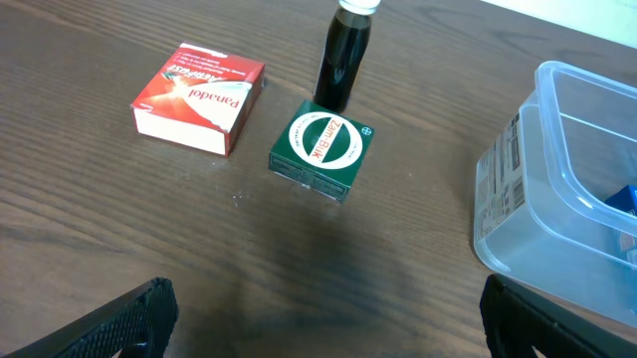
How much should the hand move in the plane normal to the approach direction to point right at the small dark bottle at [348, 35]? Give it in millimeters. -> right by 21; up by 63
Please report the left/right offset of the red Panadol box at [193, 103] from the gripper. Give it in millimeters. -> left by 92
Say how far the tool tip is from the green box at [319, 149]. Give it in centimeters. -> 15.2
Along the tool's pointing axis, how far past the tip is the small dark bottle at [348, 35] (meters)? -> 0.189
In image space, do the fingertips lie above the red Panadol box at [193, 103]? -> no
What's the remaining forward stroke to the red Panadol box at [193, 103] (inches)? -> 6.4
